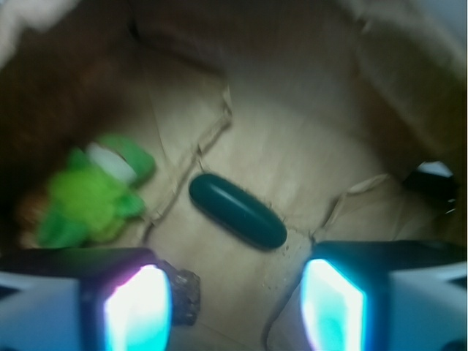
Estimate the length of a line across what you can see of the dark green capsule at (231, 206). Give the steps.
Real size ≈ 7.1 cm
Endpoints: (192, 180), (284, 243)
Size in pixels = √((284 - 192)² + (243 - 180)²) = 112 px
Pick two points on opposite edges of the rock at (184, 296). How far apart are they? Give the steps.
Real size ≈ 3.6 cm
Endpoints: (178, 269), (192, 325)
Size in pixels = √((192 - 178)² + (325 - 269)²) = 58 px
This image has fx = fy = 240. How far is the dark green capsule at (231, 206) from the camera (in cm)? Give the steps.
Distance = focal length × real size / size in pixels = 240 × 7.1 / 112 = 15.2 cm
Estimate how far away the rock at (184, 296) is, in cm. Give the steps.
Distance = focal length × real size / size in pixels = 240 × 3.6 / 58 = 14.9 cm
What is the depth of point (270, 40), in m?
0.156
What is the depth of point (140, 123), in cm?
17.0
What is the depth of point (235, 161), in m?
0.173
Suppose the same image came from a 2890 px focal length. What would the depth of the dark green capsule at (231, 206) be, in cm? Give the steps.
Distance = focal length × real size / size in pixels = 2890 × 7.1 / 112 = 183.2 cm
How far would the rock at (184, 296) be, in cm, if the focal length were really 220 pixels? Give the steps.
Distance = focal length × real size / size in pixels = 220 × 3.6 / 58 = 13.7 cm
